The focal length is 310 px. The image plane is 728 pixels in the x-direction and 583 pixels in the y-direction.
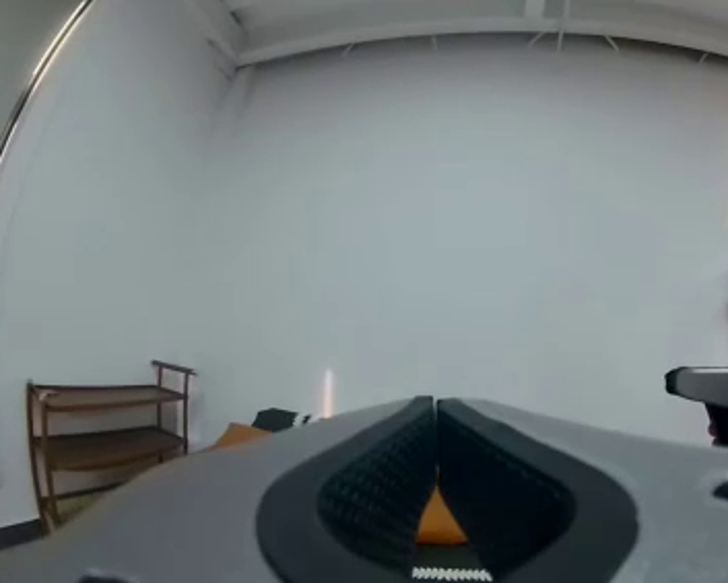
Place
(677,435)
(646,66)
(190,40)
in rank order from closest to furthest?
(677,435) < (646,66) < (190,40)

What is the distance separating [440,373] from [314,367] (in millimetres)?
569

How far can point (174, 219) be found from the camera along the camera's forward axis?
1.689 meters

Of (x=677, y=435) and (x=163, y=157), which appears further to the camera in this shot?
(x=163, y=157)

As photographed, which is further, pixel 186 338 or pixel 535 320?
pixel 186 338

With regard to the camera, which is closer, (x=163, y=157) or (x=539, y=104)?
(x=539, y=104)

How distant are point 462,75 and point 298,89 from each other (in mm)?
1059

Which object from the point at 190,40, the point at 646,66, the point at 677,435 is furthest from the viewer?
the point at 190,40

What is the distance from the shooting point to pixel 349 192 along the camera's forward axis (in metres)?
1.538

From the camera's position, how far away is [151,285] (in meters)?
1.591

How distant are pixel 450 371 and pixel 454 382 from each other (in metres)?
0.046

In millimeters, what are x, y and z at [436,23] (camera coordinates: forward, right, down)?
(1342, 345, -1511)

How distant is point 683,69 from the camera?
970mm

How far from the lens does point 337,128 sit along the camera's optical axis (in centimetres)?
163.4

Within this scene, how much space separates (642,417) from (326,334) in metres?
1.429

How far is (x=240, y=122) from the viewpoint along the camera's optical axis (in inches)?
74.42

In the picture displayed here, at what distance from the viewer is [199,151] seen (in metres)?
1.770

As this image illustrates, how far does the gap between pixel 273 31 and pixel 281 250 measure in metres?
1.536

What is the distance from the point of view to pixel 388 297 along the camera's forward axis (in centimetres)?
139.1

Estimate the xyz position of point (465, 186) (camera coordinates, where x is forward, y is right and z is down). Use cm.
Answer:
(134.9, 46.6, -49.5)

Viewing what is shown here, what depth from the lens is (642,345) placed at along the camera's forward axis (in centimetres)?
98.9

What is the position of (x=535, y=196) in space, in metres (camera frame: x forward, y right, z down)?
(1.231, 0.774, -0.427)

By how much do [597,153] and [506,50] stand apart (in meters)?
0.867
